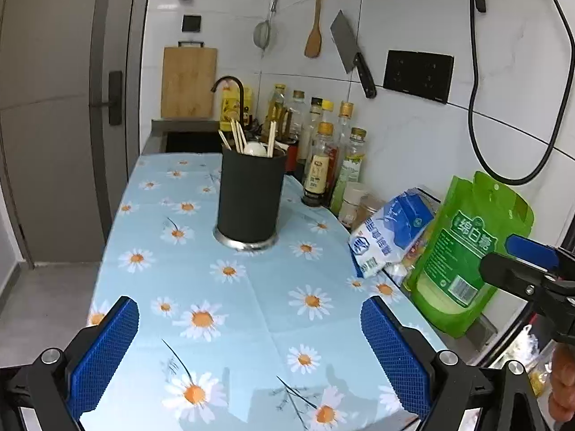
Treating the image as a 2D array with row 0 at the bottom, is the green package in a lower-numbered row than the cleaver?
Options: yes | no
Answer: yes
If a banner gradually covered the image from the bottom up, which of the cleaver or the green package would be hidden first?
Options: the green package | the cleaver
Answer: the green package
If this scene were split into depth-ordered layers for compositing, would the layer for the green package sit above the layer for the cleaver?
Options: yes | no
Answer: yes
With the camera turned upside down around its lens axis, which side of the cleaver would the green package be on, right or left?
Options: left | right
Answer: left
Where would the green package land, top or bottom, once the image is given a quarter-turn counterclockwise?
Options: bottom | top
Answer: top
